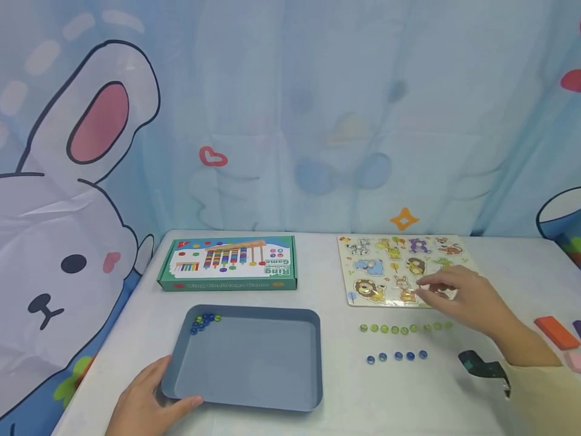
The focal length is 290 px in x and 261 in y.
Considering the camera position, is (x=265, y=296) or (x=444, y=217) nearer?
(x=265, y=296)

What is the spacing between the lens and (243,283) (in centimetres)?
64.8

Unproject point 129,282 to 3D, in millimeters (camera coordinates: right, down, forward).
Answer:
(-377, 168, 641)

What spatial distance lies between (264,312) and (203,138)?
436 mm

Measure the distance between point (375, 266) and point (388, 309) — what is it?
0.12 metres

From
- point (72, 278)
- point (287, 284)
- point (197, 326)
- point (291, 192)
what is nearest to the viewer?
point (72, 278)

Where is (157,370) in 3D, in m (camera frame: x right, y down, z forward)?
(-0.225, 0.285, 0.468)

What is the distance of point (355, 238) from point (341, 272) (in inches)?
5.09

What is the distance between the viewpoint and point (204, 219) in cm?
81.0

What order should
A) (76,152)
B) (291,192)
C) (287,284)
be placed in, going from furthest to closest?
1. (291,192)
2. (287,284)
3. (76,152)

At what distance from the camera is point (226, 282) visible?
64.4 cm

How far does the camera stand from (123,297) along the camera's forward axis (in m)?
0.62

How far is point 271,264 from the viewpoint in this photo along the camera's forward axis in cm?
65.7

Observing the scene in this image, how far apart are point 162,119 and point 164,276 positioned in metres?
0.38

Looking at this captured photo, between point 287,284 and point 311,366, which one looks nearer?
point 311,366

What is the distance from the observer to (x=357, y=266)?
0.70 meters

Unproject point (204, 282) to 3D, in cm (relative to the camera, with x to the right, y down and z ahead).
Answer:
(-19.6, 16.5, 64.3)

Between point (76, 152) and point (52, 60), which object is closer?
point (52, 60)

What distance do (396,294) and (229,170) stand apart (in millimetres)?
484

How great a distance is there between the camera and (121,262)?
1.943 ft

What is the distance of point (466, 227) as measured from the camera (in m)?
0.77

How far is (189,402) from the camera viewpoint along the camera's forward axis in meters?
0.44

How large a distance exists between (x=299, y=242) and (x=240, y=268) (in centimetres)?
20.4
